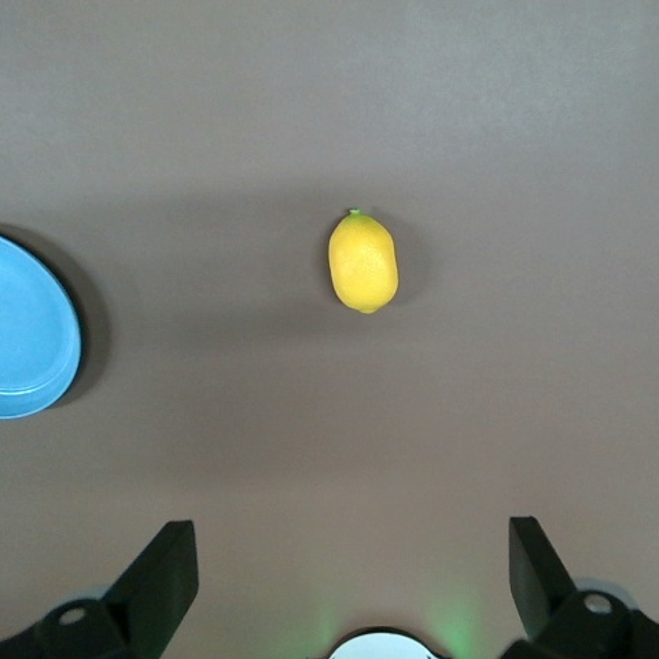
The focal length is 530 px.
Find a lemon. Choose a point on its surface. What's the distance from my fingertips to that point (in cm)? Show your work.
Where the fingertips would meet: at (353, 525), depth ≈ 16.4 cm
Lemon: at (363, 261), depth ≈ 45.4 cm
Ahead = object depth - fingertip depth = 45.4 - 16.4 = 29.0 cm
Right of the fingertips ≈ -1.1 cm
Down from the fingertips ≈ -12.0 cm
Straight-line distance = sqrt(ahead^2 + right^2 + down^2) = sqrt(29.0^2 + (-1.1)^2 + (-12.0)^2) = 31.4 cm
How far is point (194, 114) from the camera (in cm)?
46.3
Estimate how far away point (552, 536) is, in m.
0.623
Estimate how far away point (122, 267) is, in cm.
51.1
